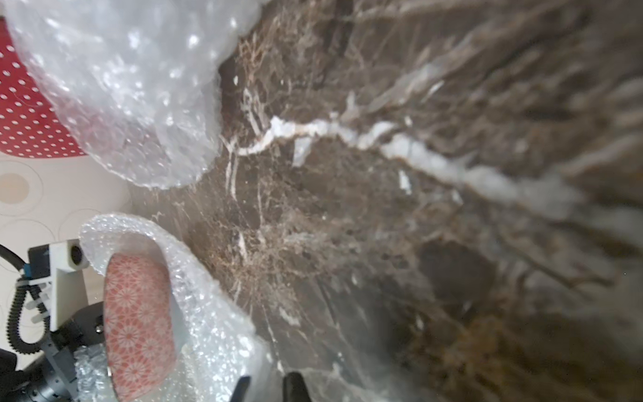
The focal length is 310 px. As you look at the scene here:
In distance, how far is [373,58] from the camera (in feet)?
0.264

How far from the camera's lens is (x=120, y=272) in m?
0.221

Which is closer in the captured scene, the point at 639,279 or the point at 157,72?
the point at 639,279

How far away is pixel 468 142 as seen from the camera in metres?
0.067

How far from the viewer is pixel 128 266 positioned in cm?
22.4

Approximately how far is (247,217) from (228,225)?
0.092 feet

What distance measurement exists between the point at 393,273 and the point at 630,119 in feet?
0.166

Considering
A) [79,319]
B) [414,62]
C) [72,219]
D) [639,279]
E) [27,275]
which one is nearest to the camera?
[639,279]

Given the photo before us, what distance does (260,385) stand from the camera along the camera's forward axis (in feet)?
0.469

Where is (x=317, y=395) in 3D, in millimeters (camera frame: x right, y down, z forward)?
(-2, 73, 125)

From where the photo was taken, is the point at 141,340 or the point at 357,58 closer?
the point at 357,58

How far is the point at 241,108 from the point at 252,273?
7.6 centimetres

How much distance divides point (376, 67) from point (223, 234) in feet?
0.449

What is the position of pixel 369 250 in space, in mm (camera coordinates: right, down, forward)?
(13, 13, 91)

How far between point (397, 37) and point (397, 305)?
0.061 metres

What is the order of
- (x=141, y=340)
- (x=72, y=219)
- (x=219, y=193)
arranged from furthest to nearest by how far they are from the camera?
1. (x=72, y=219)
2. (x=141, y=340)
3. (x=219, y=193)

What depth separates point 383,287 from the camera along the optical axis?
0.089 metres

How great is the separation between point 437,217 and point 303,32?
0.065 metres

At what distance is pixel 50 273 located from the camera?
271 millimetres

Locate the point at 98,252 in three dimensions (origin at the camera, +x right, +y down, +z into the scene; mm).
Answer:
(-174, 37, 217)

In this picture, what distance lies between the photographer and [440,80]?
69 mm

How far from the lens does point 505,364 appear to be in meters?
0.067

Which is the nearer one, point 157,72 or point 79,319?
point 157,72
